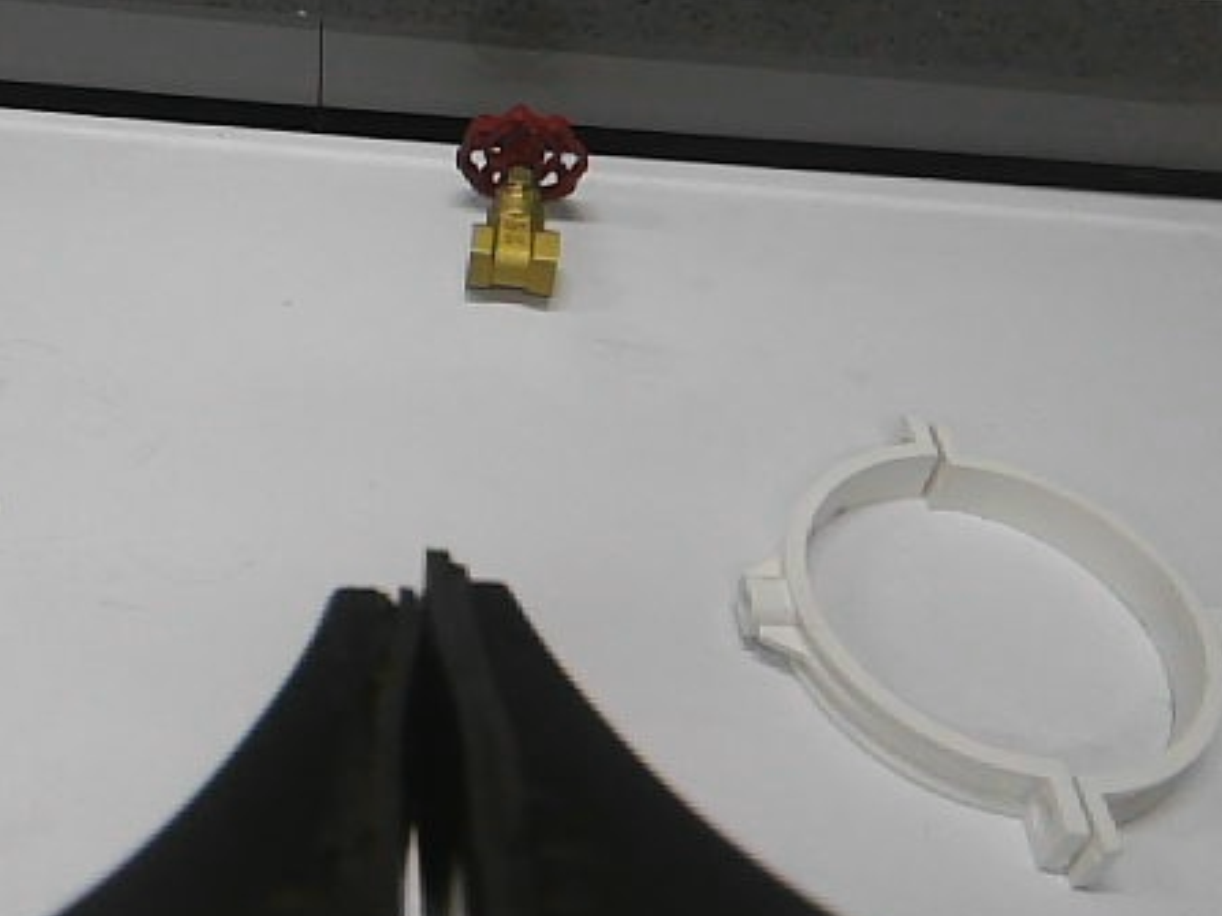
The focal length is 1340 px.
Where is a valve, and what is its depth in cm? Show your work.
Position in the image: (518, 154)
Edge pixels: (489, 284), (535, 113)
Span in the image = √((535 − 489)² + (284 − 113)²) = 177 px
Actual span ≈ 7.1 cm
Distance = focal length × actual span ÷ span in the image = 1340 × 7.1 ÷ 177 = 53.8 cm
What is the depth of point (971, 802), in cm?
36.6
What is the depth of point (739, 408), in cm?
47.8
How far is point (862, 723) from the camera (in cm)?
37.5
